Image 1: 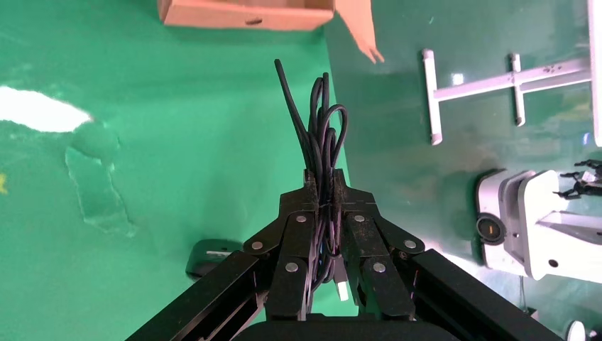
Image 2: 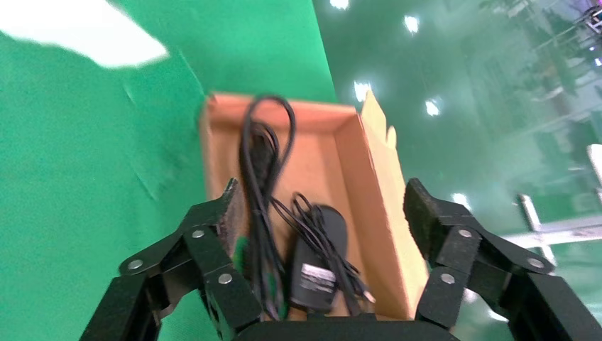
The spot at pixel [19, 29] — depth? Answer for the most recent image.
279 mm
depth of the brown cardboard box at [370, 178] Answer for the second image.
366 mm
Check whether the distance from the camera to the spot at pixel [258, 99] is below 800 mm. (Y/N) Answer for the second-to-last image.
Y
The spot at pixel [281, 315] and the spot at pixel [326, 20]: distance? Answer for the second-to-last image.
350 mm
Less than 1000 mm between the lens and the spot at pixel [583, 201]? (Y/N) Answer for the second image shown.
N
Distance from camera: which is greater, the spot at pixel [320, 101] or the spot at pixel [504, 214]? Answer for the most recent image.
The spot at pixel [504, 214]
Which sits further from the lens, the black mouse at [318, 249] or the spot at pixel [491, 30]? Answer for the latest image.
The spot at pixel [491, 30]
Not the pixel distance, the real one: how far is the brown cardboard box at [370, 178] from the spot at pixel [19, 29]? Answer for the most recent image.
373 mm
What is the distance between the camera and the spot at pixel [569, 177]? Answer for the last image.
2475 mm
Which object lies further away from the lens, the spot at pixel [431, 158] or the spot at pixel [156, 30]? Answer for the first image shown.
The spot at pixel [431, 158]
